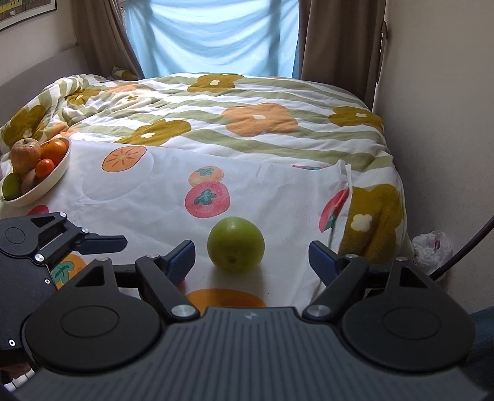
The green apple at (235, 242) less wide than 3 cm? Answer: no
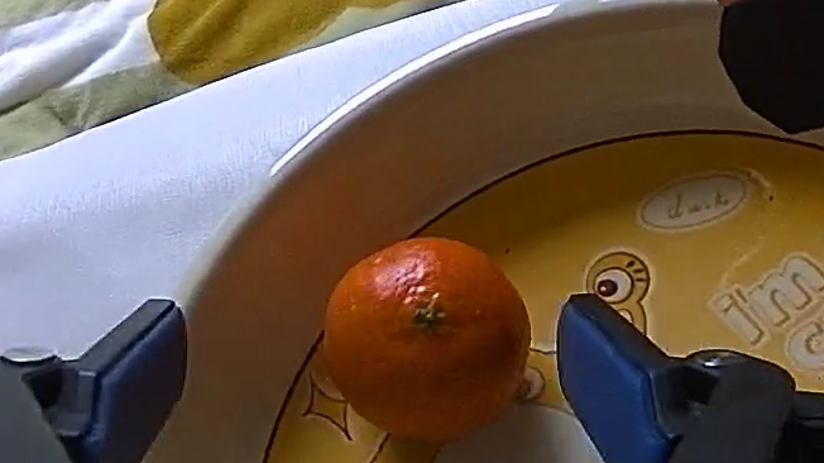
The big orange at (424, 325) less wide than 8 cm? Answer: yes
